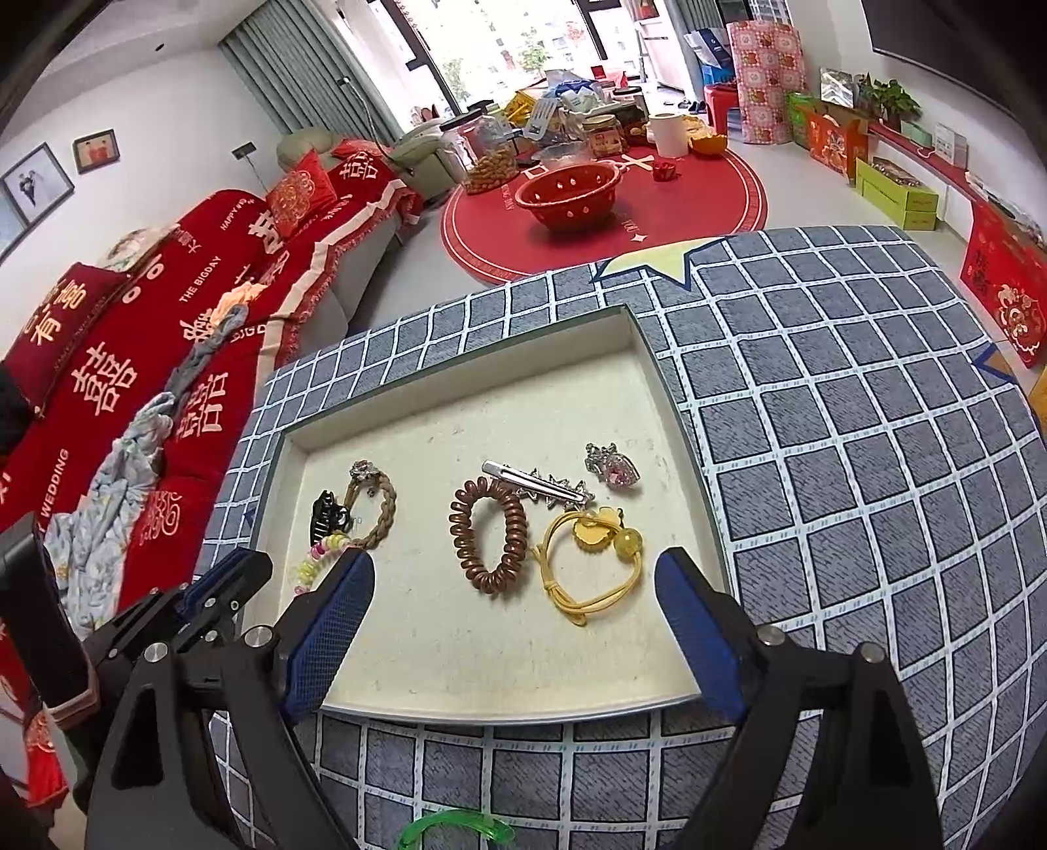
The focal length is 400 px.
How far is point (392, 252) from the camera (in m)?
1.980
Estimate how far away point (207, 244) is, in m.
1.294
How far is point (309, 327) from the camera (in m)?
1.107
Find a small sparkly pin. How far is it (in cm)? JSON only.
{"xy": [608, 464], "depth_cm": 20.0}
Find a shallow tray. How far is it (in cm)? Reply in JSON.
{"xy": [438, 650], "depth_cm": 19.1}
